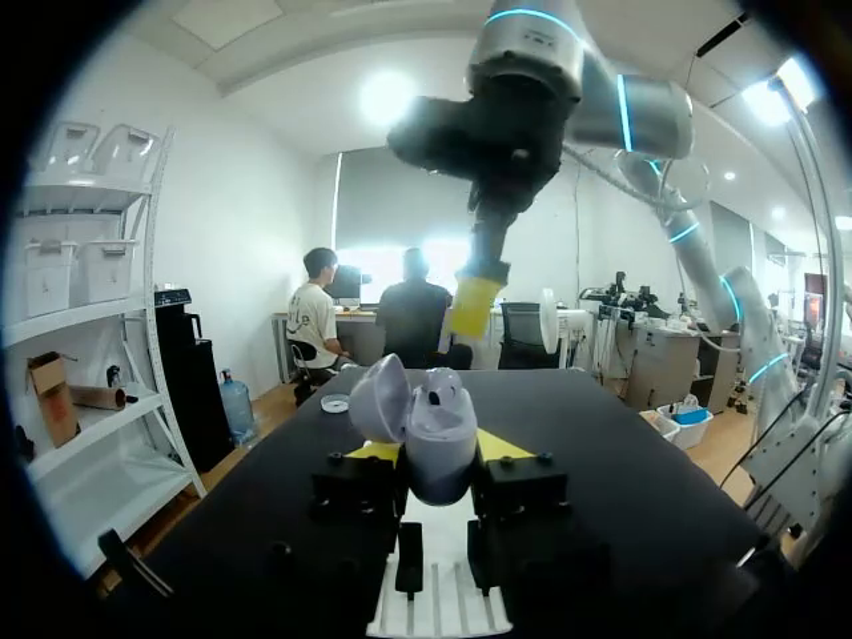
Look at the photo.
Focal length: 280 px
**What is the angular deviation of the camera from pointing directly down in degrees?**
83°

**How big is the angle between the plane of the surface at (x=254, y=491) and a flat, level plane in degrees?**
0°

